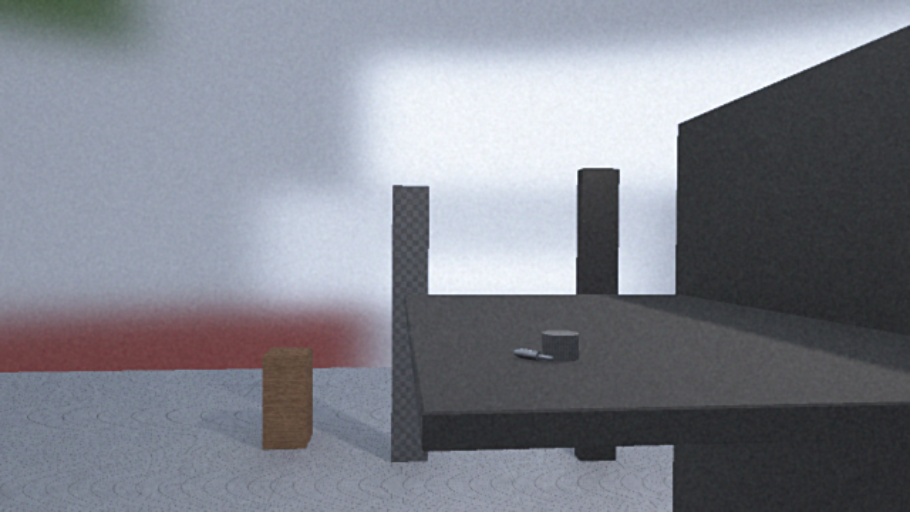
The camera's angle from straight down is 89 degrees.
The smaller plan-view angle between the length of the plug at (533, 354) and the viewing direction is 46 degrees.
